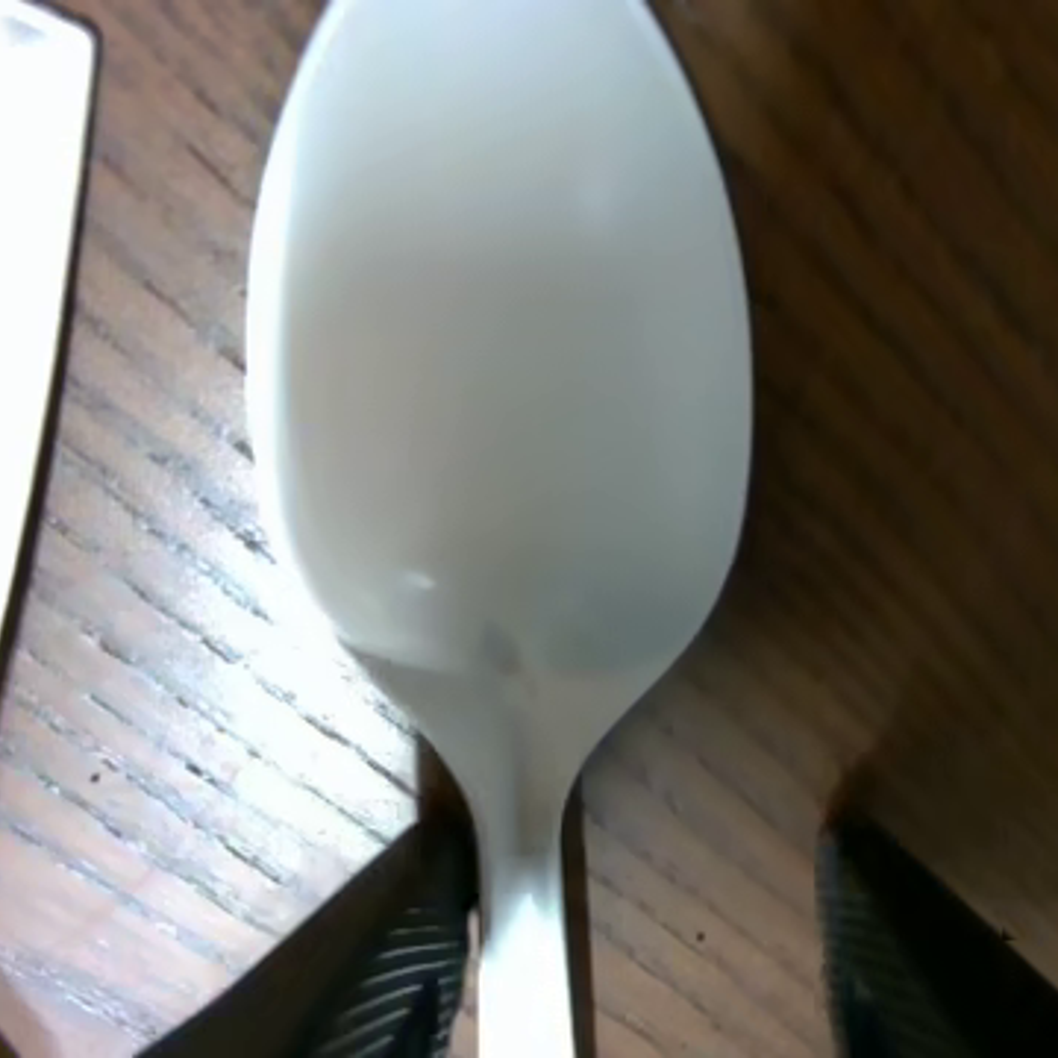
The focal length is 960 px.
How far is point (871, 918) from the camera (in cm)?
7.5
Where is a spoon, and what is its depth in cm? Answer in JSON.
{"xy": [504, 383], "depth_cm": 7.0}
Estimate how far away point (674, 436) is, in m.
0.072
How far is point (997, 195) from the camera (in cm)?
6.8
